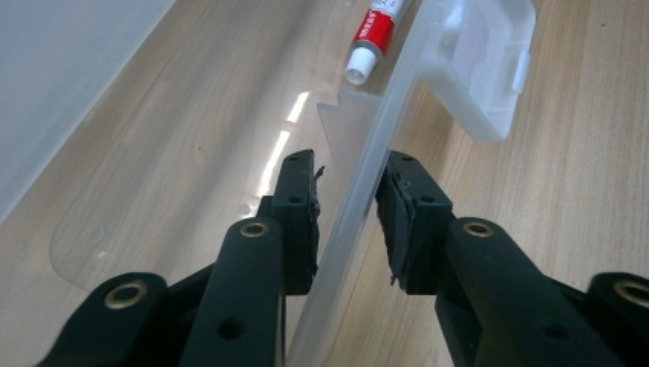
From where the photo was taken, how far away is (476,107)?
117mm

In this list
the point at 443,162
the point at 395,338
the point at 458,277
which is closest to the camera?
the point at 458,277

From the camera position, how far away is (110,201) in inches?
7.81

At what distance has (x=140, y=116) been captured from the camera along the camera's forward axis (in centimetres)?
22.1

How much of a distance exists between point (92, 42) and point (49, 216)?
14.1 centimetres

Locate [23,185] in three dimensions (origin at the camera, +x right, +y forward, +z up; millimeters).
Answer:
(-192, 210, -2)

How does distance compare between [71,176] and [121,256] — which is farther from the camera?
[71,176]

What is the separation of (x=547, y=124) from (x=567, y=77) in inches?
1.42

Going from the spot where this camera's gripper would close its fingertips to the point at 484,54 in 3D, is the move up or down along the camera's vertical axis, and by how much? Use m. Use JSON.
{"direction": "up", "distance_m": 0.057}

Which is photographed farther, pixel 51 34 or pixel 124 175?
pixel 51 34

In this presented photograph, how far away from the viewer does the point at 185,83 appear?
22.7cm

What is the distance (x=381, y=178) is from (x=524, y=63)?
94mm

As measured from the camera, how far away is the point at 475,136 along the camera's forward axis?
0.128 metres

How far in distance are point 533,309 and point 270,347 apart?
4.1cm

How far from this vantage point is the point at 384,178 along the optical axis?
3.75 inches

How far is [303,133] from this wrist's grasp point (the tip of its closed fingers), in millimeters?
98

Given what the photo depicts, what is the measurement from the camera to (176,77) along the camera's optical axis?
230mm

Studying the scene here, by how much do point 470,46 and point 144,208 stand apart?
0.611ft

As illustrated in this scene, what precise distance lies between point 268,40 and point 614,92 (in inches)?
8.42

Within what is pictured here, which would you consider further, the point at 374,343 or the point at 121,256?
the point at 121,256

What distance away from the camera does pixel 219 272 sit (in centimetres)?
6.2

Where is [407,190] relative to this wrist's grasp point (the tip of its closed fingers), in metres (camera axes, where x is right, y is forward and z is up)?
(0.011, -0.028, 0.005)

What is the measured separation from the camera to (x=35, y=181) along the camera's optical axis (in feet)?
0.691

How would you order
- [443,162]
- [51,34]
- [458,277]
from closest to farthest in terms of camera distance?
1. [458,277]
2. [443,162]
3. [51,34]

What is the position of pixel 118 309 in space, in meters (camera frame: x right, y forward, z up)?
(-0.034, 0.055, -0.021)

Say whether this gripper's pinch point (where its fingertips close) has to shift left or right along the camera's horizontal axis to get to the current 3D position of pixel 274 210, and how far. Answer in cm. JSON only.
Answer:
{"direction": "left", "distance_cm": 2.2}

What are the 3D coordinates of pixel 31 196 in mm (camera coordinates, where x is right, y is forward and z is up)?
(-184, 207, -9)
